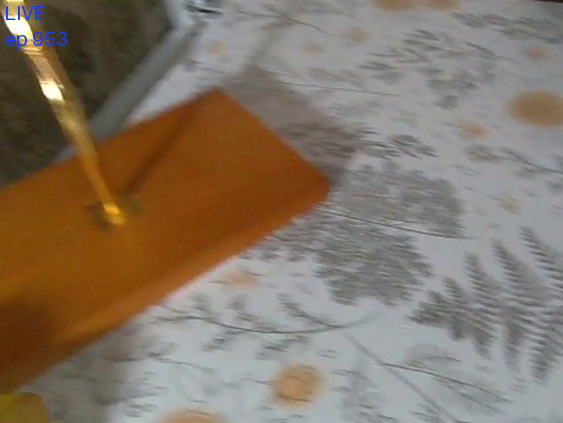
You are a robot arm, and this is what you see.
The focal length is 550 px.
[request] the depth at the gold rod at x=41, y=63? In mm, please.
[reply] 249 mm.
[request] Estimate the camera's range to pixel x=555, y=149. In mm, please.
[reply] 336 mm.
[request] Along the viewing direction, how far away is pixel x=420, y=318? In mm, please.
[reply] 265 mm.
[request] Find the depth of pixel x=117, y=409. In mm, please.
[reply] 250 mm.
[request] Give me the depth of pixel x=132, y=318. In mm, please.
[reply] 281 mm.
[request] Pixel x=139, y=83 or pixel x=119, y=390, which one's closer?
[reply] Pixel x=119, y=390.
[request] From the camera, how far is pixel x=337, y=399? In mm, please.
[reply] 242 mm.
